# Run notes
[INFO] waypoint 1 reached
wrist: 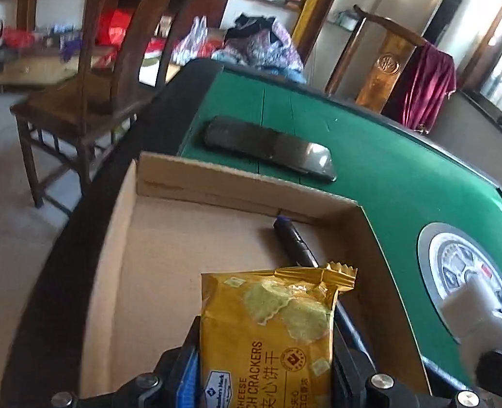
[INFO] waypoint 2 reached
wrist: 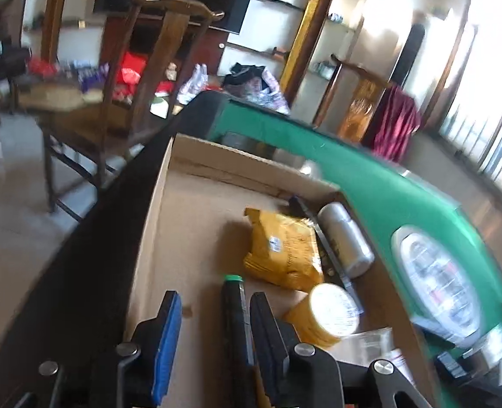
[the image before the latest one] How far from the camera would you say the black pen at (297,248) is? Around 0.225 m.
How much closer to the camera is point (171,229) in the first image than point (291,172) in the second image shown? 0.062 m.
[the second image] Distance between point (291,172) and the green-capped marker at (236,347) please Around 0.191 m.
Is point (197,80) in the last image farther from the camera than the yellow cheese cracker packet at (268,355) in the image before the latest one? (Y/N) Y.
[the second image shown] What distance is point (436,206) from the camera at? Around 0.584 m.
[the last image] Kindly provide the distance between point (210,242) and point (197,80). Around 1.710 m.
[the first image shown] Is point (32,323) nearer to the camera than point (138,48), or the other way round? Point (32,323).
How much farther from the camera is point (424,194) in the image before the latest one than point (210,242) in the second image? 0.210 m.
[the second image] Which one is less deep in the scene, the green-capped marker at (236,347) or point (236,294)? The green-capped marker at (236,347).
